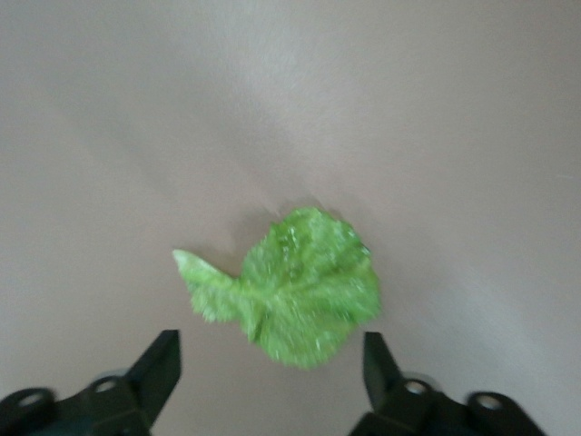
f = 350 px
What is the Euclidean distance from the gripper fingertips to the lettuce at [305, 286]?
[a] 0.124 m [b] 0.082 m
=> [a]
